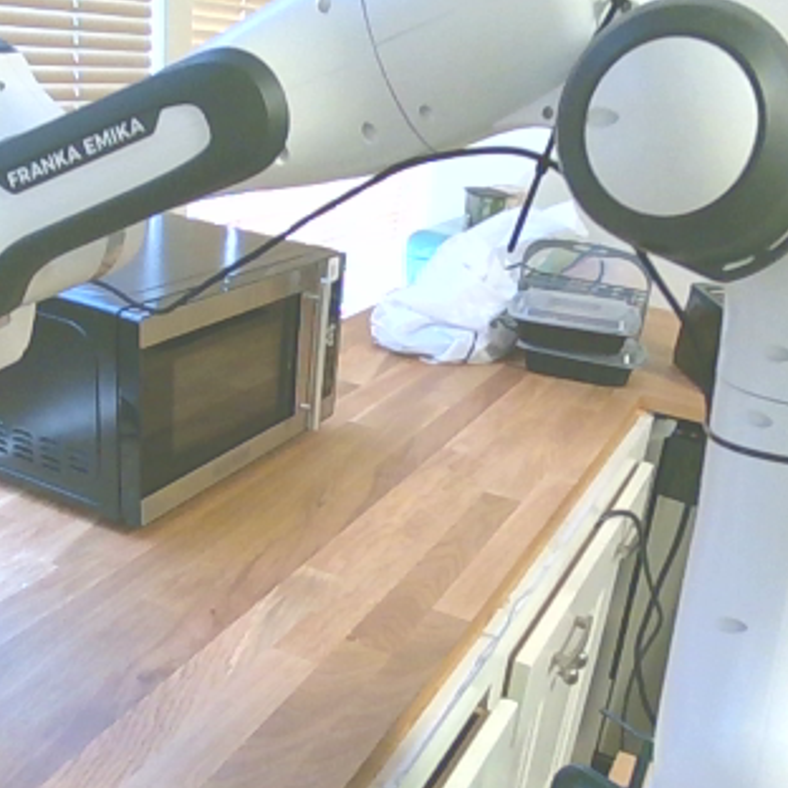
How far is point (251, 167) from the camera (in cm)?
49.5
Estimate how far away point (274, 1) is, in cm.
49.6
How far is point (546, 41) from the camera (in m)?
0.461
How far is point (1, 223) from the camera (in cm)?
51.9
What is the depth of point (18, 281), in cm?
53.9
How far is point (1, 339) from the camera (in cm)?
77.6
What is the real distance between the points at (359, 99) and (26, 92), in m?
0.245
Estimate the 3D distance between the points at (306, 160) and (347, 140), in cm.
2.3
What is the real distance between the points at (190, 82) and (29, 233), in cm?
11.9
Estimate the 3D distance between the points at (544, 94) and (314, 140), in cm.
11.5
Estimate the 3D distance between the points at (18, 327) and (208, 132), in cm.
37.2
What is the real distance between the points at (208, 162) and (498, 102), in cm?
14.5
